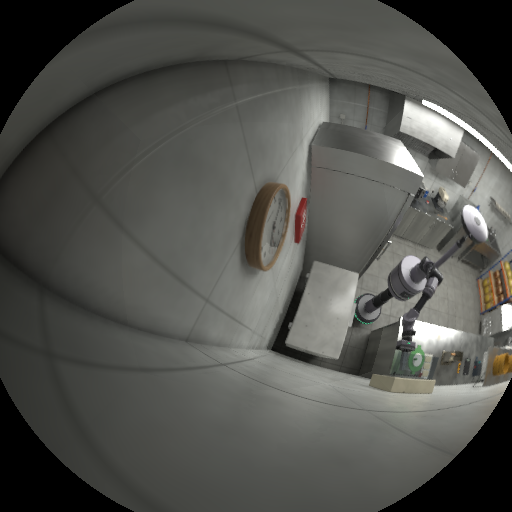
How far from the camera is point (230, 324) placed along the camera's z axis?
1.730ft

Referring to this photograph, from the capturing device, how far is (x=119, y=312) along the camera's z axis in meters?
0.165

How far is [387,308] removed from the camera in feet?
6.562

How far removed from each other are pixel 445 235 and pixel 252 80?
168.36 inches

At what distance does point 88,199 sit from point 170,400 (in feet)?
0.630

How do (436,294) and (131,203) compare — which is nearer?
(131,203)

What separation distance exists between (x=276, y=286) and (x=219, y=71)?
104.4 cm

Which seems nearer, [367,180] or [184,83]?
[184,83]

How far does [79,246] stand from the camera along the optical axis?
4.14 inches

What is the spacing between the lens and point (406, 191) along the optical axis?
2.575 ft

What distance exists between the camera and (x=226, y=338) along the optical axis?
52.7cm

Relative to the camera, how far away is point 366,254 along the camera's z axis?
1499 millimetres

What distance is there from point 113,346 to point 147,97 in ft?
0.875

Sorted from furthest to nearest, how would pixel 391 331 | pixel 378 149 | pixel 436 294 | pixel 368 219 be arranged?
pixel 436 294 → pixel 391 331 → pixel 368 219 → pixel 378 149

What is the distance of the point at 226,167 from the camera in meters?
0.295

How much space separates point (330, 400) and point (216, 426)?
0.294 m

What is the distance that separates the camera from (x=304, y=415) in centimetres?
14.0

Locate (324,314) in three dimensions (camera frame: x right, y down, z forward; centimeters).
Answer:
(63.4, 54.1, 143.1)

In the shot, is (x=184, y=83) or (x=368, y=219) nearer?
(x=184, y=83)

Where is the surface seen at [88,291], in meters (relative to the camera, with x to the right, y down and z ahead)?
(-0.185, 0.039, 0.121)

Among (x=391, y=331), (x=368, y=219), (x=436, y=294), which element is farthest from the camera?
(x=436, y=294)

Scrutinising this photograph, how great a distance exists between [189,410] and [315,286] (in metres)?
1.646

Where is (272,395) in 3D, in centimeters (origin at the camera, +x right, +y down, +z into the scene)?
(2.5, 21.0, 19.7)
